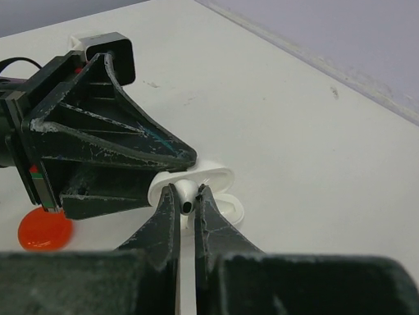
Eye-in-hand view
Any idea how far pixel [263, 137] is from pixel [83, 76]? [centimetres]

28.5 cm

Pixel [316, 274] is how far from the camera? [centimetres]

3.4 cm

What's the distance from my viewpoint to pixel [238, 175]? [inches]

15.2 in

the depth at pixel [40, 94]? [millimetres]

172 mm

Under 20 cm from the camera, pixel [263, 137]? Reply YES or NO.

NO

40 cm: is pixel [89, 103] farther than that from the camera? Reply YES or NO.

NO

